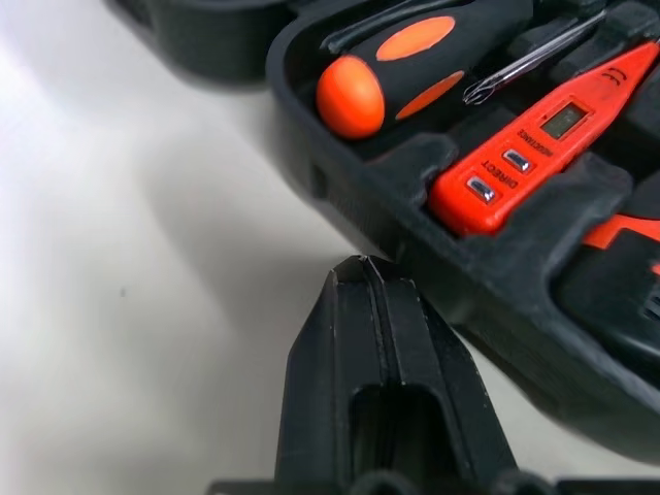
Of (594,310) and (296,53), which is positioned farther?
(296,53)

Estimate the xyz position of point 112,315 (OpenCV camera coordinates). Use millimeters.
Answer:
(-49, 15, 92)

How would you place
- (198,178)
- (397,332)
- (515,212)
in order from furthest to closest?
(198,178) → (515,212) → (397,332)

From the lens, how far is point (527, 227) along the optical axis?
0.08m

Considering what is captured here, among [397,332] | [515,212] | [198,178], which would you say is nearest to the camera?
[397,332]

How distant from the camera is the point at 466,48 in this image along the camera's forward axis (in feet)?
0.37

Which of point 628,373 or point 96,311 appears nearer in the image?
point 628,373

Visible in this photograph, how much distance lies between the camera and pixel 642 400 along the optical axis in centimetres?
6.3

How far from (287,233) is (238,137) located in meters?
0.04

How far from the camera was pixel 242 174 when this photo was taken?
4.44 inches

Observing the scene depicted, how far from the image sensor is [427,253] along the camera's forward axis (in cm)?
8.0

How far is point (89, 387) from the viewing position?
85mm

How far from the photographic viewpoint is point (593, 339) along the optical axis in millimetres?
71

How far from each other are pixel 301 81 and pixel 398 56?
2.6cm

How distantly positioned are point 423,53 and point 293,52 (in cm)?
3.4

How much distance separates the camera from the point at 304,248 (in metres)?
0.10

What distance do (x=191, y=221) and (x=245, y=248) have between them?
0.02 metres

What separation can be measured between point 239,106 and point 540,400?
0.11m

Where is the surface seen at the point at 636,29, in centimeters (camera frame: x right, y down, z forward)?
(9.4, -6.7, 12.4)

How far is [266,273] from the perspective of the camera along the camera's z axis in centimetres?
10.0

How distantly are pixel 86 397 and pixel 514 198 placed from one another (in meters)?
0.10

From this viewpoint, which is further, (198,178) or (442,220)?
(198,178)

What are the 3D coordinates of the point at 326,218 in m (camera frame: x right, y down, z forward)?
(-0.001, -0.008, 0.108)
